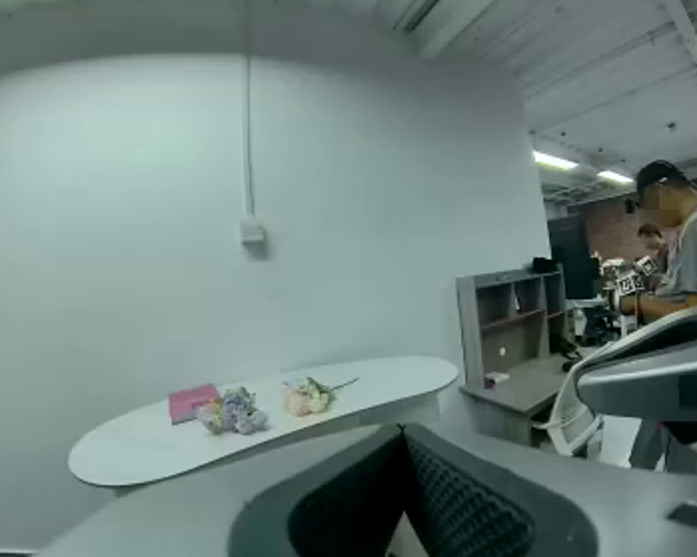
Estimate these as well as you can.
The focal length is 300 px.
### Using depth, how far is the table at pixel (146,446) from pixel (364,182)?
50.2 inches.

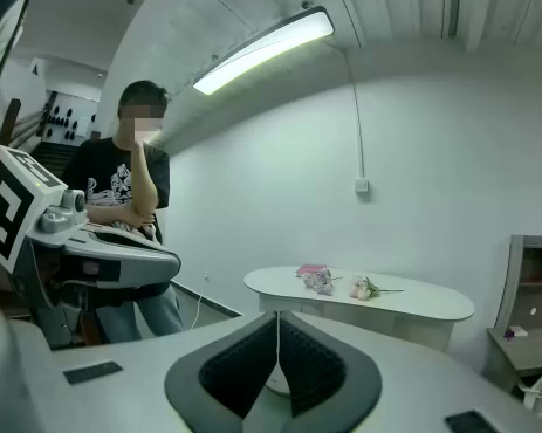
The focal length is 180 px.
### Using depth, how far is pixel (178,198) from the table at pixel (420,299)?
117.5 inches.

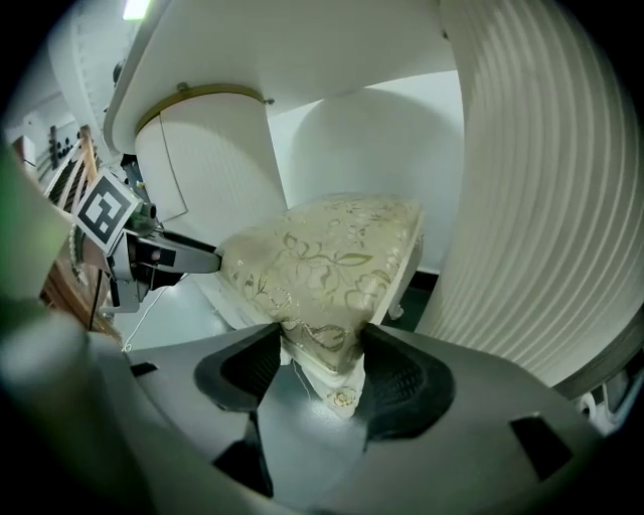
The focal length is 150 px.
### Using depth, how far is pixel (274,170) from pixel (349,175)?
11.2 inches.

